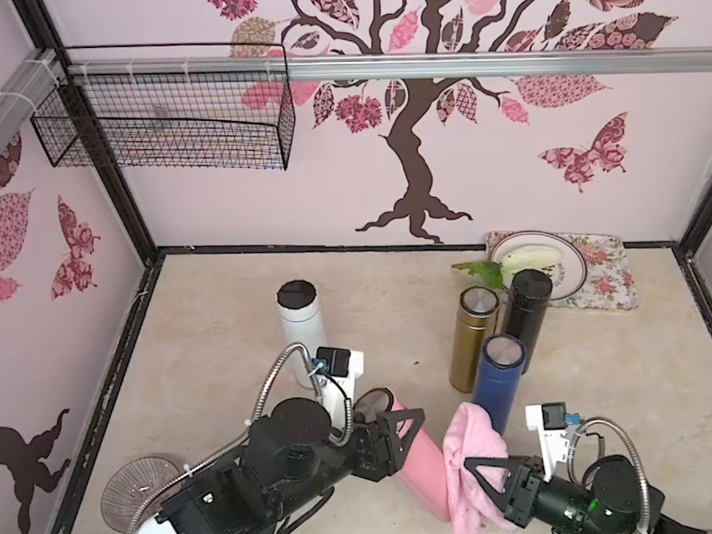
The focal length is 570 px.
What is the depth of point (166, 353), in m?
1.067
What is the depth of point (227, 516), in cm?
50.4
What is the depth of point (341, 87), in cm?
99.8
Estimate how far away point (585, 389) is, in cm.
101.8
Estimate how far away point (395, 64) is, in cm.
95.1
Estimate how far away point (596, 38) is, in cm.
94.4
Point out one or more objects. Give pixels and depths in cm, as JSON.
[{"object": "floral rectangular tray", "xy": [610, 284], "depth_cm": 117.5}, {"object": "white round plate", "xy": [545, 251], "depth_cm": 116.8}, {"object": "black wire basket", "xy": [82, 120], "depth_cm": 98.0}, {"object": "toy napa cabbage", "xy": [516, 258], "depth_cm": 115.5}, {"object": "horizontal aluminium back bar", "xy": [76, 61], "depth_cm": 93.0}]
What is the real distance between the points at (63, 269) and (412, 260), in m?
0.652
